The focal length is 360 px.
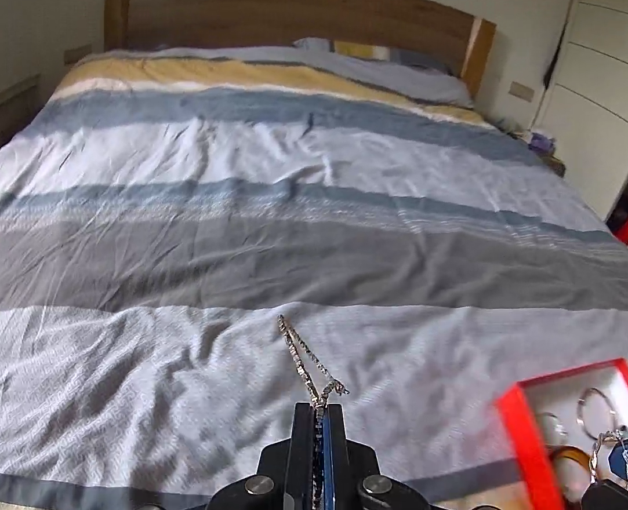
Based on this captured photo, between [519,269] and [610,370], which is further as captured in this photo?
[519,269]

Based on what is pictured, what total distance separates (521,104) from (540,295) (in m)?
1.871

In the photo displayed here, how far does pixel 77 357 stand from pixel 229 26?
1608 millimetres

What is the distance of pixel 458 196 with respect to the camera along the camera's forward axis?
63.4 centimetres

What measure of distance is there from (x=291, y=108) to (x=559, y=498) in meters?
0.983

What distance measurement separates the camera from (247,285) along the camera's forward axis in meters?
0.361

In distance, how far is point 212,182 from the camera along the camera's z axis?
52.9 cm

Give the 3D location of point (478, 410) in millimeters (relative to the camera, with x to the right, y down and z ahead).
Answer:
(152, 136, 280)

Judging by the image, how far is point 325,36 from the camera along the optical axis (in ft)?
4.746

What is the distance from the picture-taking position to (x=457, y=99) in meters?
1.364

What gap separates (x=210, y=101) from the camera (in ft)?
3.067

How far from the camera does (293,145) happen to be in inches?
27.44

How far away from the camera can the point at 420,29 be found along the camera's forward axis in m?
1.444

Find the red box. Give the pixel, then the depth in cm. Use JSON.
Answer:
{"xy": [522, 420], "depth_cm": 24.6}

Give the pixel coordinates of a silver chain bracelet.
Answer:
(310, 368)

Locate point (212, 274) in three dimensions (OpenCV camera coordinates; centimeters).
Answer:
(-10.6, 1.9, 36.6)

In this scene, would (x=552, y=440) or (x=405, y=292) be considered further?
(x=405, y=292)

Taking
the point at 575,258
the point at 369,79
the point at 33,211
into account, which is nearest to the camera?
the point at 33,211

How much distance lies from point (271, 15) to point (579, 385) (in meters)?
1.709
